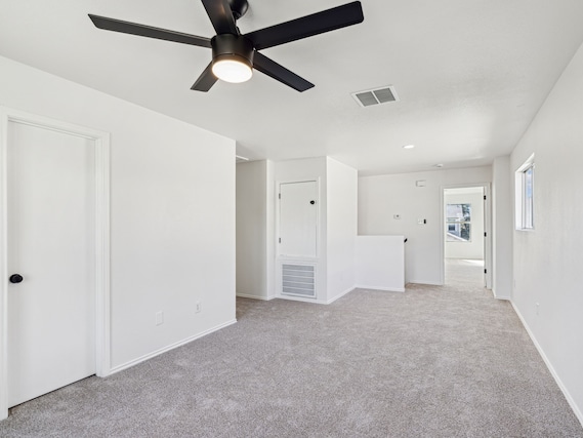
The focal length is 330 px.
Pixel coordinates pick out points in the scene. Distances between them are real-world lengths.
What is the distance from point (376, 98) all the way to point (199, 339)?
3.03 meters

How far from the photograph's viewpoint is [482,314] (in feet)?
15.0

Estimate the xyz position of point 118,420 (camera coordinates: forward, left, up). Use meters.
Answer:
(2.12, 1.12, -1.30)

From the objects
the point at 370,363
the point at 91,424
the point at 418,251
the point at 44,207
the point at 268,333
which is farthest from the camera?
the point at 418,251

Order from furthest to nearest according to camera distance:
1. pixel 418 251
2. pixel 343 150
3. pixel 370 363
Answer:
1. pixel 418 251
2. pixel 343 150
3. pixel 370 363

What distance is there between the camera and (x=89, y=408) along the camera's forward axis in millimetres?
2248

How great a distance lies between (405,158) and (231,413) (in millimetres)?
4588

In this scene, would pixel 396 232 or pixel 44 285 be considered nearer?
pixel 44 285

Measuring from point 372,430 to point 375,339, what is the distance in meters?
1.64

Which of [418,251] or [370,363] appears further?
[418,251]

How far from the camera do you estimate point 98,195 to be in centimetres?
274

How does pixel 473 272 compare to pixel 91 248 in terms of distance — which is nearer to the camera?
pixel 91 248

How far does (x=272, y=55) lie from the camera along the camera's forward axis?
2.15m

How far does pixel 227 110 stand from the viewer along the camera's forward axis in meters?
3.12

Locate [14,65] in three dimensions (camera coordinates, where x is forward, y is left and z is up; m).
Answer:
(2.22, 1.89, 1.05)

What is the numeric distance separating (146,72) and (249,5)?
3.65 ft

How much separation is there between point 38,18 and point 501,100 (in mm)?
3403

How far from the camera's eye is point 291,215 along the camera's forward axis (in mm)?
5512

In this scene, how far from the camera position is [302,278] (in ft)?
17.7

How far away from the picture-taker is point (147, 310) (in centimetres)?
308

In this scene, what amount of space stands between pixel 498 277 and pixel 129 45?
19.4ft

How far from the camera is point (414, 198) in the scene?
6912 mm

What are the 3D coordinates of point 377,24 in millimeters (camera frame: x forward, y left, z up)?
(1800, -468, 1060)
